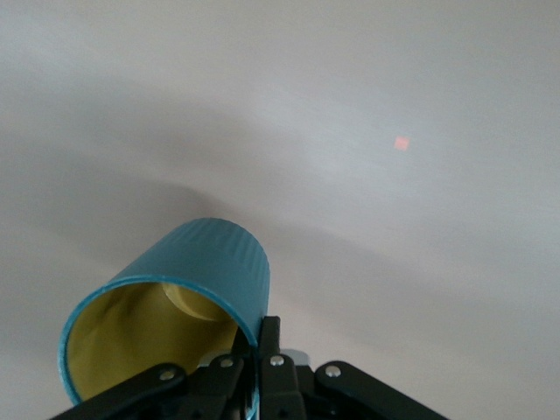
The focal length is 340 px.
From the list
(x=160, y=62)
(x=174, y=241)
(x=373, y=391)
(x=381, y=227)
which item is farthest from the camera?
(x=381, y=227)

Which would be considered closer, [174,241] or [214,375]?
[214,375]

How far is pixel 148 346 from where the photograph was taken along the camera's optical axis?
0.183 m

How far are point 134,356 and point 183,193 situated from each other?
163 mm

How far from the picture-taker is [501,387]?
35.4cm

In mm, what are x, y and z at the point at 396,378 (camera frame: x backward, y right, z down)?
(-350, 119, 174)

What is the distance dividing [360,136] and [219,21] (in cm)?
15.4

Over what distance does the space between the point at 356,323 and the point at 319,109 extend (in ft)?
0.683

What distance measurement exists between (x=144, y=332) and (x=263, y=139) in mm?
182

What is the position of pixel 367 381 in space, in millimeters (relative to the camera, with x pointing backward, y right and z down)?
(-103, 26, 52)

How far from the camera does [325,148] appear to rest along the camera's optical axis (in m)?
0.301

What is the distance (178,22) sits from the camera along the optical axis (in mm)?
278

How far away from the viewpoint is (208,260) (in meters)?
0.143

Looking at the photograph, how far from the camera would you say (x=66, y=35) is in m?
0.279

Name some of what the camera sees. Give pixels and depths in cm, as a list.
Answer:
- cup (213, 268): 13.9 cm

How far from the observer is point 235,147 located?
0.299 m

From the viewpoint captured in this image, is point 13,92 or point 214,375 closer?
point 214,375

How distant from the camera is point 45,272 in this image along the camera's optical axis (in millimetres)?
319
